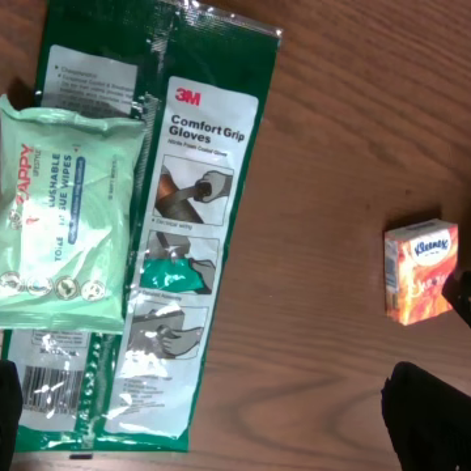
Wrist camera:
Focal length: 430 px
Prompt: Is `depth(the red packet seen at 421,244) - depth(the light green wipes pack seen at 69,152)` positive or negative?
A) positive
B) negative
Response: A)

Prompt: If the red packet seen at 421,244 and the light green wipes pack seen at 69,152 were slid sideways until both sat on one line of sight from the camera, which would be hidden behind the other, the red packet seen at 421,244 or the light green wipes pack seen at 69,152?
A) the light green wipes pack
B) the red packet
Response: B)

Prompt: If a pointer landed on the light green wipes pack seen at 69,152 when it was meant for the red packet seen at 421,244, which direction would correct it, right or left?
A) left
B) right
Response: B)

Prompt: For a person standing opposite the camera and facing it, which side of the red packet seen at 421,244 is the light green wipes pack seen at 69,152 on from their point of view, left or right?
A) left
B) right
Response: B)

